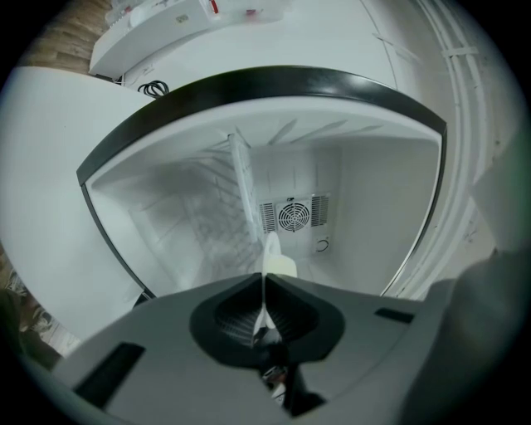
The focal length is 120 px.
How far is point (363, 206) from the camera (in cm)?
22.2
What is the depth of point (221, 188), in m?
0.280
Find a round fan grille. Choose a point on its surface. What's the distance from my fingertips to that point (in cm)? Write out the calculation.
Where the fingertips would meet: at (273, 269), depth ≈ 11.0 cm
Round fan grille: at (294, 216), depth ≈ 30.9 cm
Ahead = object depth − fingertip depth = 30.9 − 11.0 = 19.9 cm
Right of the fingertips ≈ 6.6 cm
Down from the fingertips ≈ -4.2 cm
Straight-line distance = √(ahead² + right² + down²) = √(19.9² + 6.6² + (-4.2)²) = 21.4 cm
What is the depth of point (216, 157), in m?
0.248
